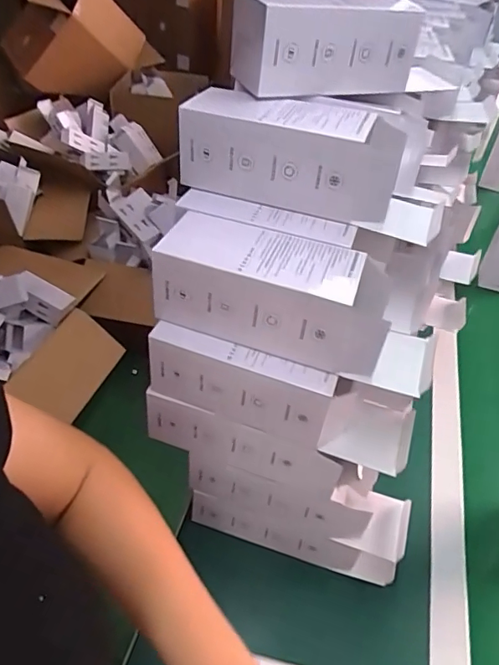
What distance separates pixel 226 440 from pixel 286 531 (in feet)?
0.485

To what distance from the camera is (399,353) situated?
0.428 m

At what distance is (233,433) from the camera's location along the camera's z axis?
461mm

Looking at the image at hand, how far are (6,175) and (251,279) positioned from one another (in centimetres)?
164.6

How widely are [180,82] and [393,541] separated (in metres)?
2.481

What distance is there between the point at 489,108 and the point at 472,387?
47.6 centimetres

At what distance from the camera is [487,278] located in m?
0.997

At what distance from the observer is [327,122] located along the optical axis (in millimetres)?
417

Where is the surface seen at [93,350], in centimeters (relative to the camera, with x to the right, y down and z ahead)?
(-46.2, 5.3, 146.2)

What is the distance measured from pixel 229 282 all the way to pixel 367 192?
0.457 ft

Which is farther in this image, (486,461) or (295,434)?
(486,461)

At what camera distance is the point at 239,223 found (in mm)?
429

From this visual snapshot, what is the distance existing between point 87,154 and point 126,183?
0.178 metres

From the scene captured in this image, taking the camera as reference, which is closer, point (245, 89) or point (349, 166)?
point (349, 166)

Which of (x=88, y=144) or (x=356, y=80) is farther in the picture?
(x=88, y=144)

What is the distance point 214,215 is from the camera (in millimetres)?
436

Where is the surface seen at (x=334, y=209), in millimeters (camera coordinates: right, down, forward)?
(74, -106, 429)

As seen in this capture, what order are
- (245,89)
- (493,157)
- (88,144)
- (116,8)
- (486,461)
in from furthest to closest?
1. (116,8)
2. (88,144)
3. (493,157)
4. (486,461)
5. (245,89)

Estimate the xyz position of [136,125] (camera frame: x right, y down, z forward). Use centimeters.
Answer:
(-49.3, -90.0, 214.7)

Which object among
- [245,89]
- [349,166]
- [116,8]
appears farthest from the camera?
[116,8]

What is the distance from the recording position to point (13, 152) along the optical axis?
6.452ft

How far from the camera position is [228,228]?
16.67 inches

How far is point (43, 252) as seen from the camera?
1.648 m
